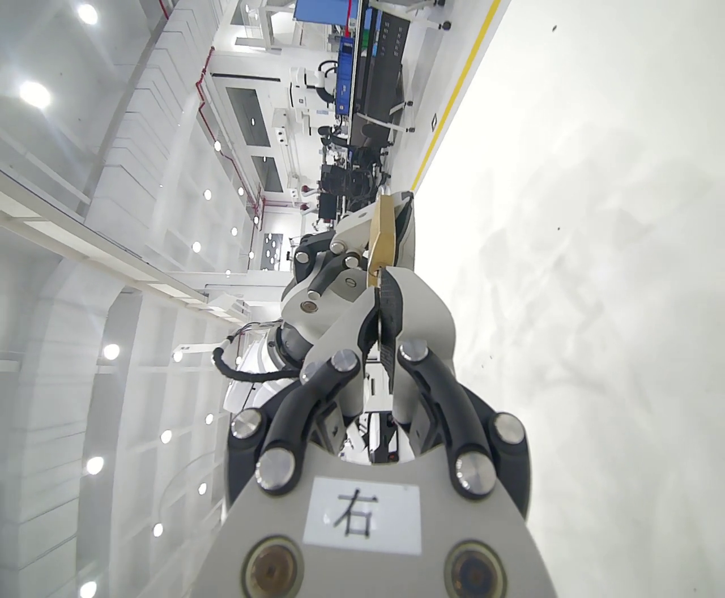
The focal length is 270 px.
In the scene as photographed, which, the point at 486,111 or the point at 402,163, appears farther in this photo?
the point at 402,163

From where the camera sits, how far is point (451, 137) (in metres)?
0.397

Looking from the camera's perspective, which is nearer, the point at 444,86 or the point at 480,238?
the point at 480,238

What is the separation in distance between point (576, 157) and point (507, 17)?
19.2 cm

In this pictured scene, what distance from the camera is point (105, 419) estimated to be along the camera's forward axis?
300.4 centimetres

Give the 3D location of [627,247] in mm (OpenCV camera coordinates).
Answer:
(160, -21, 160)

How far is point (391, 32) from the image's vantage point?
2.202 meters

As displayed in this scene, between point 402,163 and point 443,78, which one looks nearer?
point 443,78

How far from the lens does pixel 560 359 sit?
0.695 feet

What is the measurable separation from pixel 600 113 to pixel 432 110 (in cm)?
271.6

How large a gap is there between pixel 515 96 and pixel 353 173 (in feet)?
14.477

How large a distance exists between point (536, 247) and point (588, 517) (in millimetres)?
213

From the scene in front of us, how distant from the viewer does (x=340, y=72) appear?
245.3 centimetres

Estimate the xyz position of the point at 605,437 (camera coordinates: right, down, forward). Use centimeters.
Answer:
(16.1, 10.6, 17.2)

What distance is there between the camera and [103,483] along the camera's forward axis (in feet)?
9.439

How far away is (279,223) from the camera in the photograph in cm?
676.6

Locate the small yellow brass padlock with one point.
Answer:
[382, 239]

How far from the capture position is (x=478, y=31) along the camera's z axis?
162.9 centimetres
